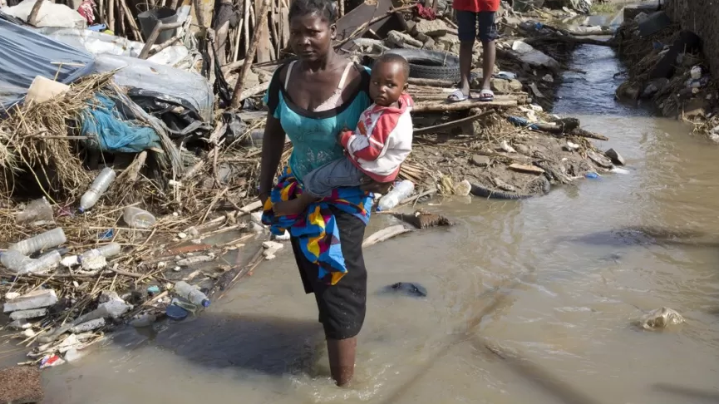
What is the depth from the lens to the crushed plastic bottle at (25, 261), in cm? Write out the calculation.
Opposite edges: (0, 261), (60, 261)
Actual size parallel to the image plane ~ 37.5 cm
Size in the image = 60 - 0 = 60 px
Focal length ~ 680 px
Depth = focal length * actual size / size in the image = 680 * 37.5 / 60 = 425.0 cm
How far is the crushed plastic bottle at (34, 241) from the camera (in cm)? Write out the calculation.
Opposite edges: (8, 249), (63, 231)
Actual size parallel to the image plane ~ 38.1 cm
Size in the image = sqrt((63 - 8)**2 + (249 - 231)**2) = 58 px
Depth = focal length * actual size / size in the image = 680 * 38.1 / 58 = 446.7 cm
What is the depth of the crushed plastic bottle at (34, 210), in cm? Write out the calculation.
Opposite edges: (16, 214), (53, 214)
Actual size parallel to the image plane ~ 26.1 cm
Size in the image = 53 - 16 = 37 px
Depth = focal length * actual size / size in the image = 680 * 26.1 / 37 = 479.7 cm
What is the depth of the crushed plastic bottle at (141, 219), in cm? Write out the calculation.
Opposite edges: (123, 214), (156, 222)
Actual size parallel to the image plane ~ 24.1 cm
Size in the image = sqrt((156 - 123)**2 + (222 - 214)**2) = 34 px
Depth = focal length * actual size / size in the image = 680 * 24.1 / 34 = 482.0 cm
